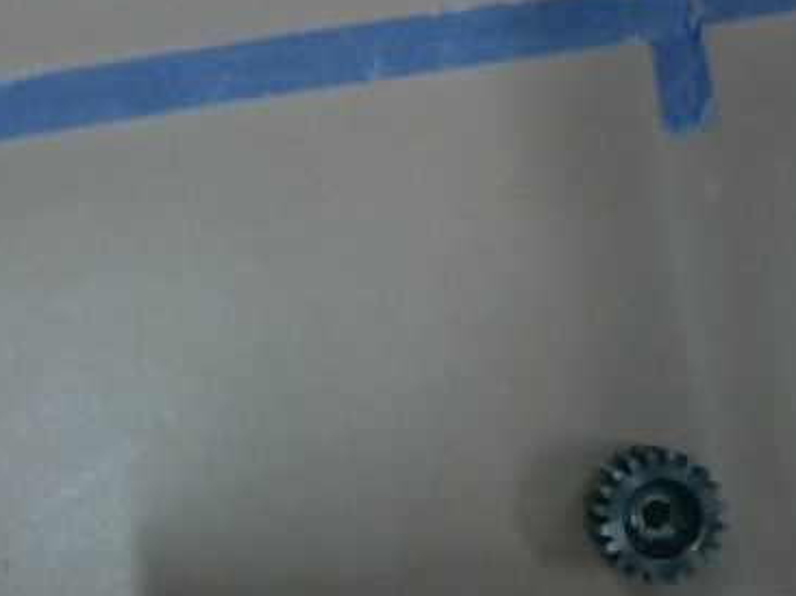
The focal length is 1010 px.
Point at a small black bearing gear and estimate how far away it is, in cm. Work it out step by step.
Position in the image: (653, 510)
Edges: (656, 447), (656, 579)
Apparent span = 579 - 447 = 132 px
Actual span ≈ 2.3 cm
Distance from the camera = focal length · actual span / apparent span = 1010 · 2.3 / 132 = 17.6 cm
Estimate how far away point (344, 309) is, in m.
0.17
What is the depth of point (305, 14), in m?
0.17
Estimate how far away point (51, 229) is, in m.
0.17
